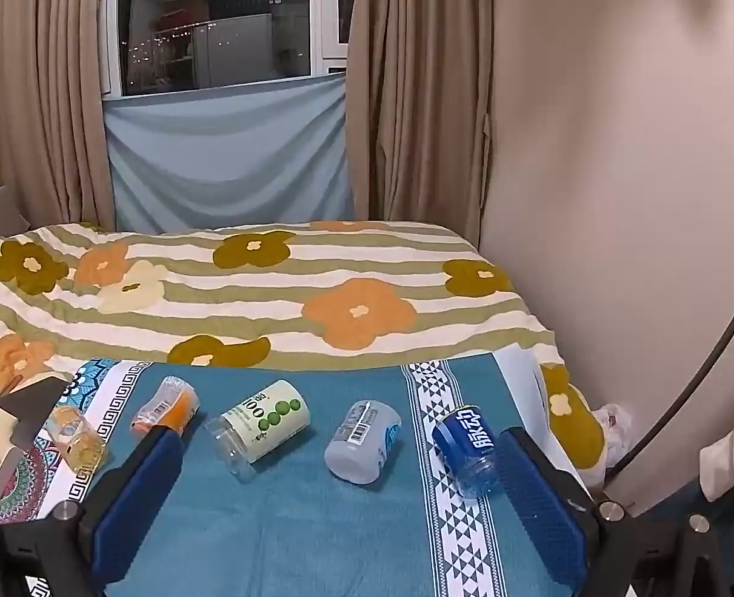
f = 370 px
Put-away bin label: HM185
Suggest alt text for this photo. A two-jawed gripper faces a row of small containers on a teal cloth, with a flowery bed behind.
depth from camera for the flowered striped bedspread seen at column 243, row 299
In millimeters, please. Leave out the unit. 972
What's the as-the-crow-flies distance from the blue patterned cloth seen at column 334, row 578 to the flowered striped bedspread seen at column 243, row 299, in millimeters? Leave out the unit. 807
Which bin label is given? The bin label given is HM185.
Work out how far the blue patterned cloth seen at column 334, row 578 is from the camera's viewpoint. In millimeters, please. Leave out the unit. 271
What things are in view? In view are a gripper, several small containers, a teal patterned cloth, a bed with a floral cover, brown curtains and a window.
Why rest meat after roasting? To help it keep its juices
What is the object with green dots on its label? It is a clear container with a pale label, lying on its side.
